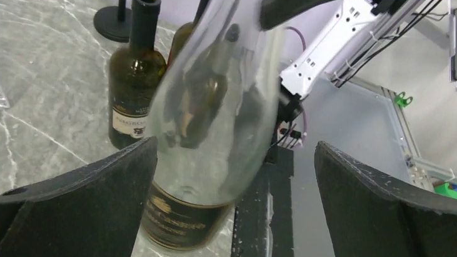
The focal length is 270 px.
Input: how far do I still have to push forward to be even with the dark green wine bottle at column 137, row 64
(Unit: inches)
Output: 7.0in.
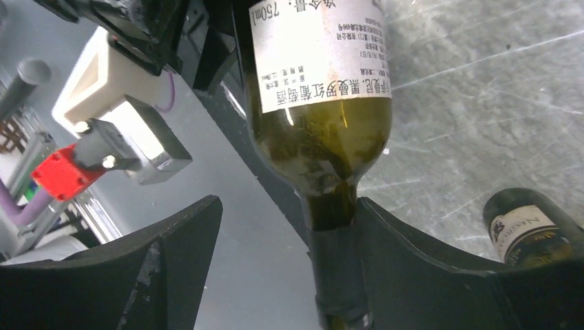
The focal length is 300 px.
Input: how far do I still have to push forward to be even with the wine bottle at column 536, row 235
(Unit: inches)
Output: 1.3in.
